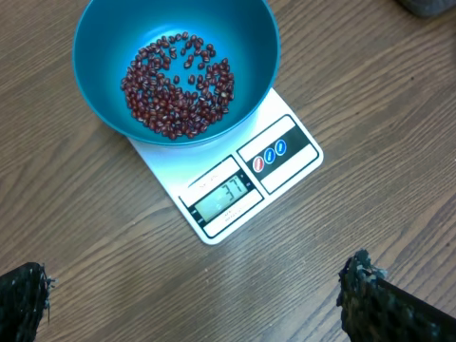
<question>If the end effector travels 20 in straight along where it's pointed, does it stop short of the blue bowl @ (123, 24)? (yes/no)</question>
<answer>no</answer>
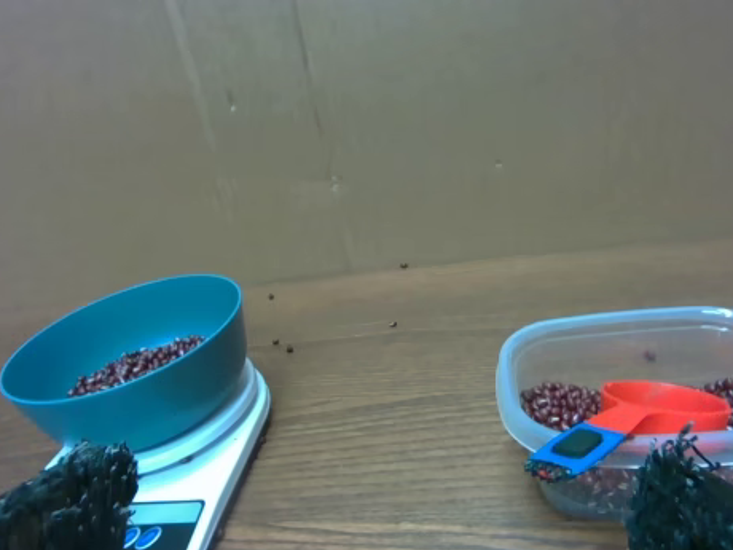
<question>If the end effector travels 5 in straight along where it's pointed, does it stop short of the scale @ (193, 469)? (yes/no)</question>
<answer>yes</answer>
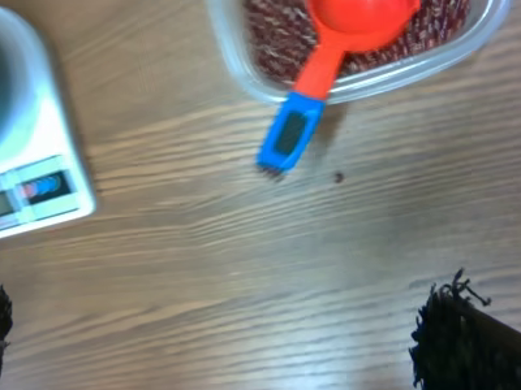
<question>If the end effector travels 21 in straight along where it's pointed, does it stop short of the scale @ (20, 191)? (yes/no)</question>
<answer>no</answer>
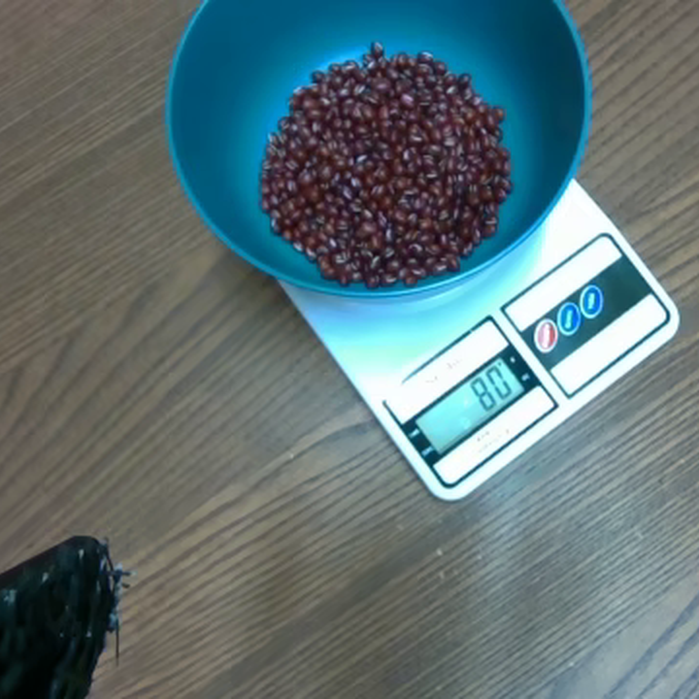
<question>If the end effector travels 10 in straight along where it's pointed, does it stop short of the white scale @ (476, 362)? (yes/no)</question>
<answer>no</answer>
